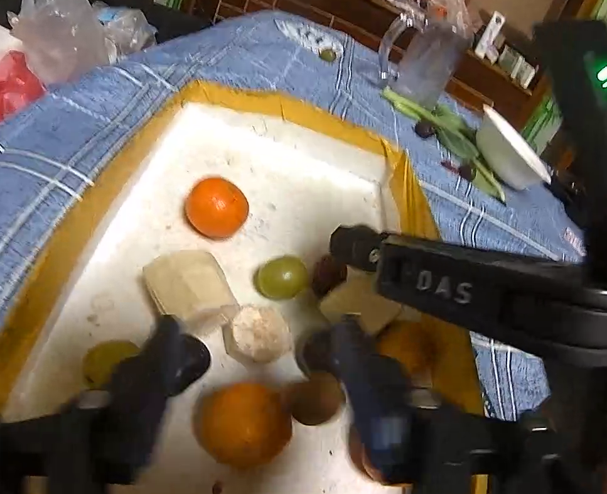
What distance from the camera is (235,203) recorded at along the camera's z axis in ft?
0.681

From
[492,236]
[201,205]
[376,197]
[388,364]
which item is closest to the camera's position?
[388,364]

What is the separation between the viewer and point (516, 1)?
0.989 metres

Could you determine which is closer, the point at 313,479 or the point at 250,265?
the point at 313,479

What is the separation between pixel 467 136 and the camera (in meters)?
0.521

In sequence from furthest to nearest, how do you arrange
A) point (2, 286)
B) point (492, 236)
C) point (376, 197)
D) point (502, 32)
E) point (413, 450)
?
1. point (502, 32)
2. point (492, 236)
3. point (376, 197)
4. point (2, 286)
5. point (413, 450)

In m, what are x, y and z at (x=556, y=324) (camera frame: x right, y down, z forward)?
(0.061, 0.019, 0.077)

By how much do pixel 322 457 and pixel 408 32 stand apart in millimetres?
1169

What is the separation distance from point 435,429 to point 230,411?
86 mm

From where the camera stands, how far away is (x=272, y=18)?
571 mm

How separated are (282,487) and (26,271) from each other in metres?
0.147

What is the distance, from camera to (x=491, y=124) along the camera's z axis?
47.2 centimetres

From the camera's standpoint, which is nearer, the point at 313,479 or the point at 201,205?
the point at 313,479

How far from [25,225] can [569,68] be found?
22.9 cm

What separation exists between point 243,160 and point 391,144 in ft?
0.400

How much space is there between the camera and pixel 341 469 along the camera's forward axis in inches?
6.13

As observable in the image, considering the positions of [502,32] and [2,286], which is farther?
[502,32]

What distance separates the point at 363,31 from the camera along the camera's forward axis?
1.044 meters

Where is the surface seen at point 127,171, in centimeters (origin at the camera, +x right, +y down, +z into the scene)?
(-9.6, -4.1, 19.3)

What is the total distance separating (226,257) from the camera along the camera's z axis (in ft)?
0.695

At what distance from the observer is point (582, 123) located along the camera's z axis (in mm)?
84

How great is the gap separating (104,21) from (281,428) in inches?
37.90

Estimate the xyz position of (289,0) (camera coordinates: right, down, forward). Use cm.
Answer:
(-2.6, -76.9, 103.3)
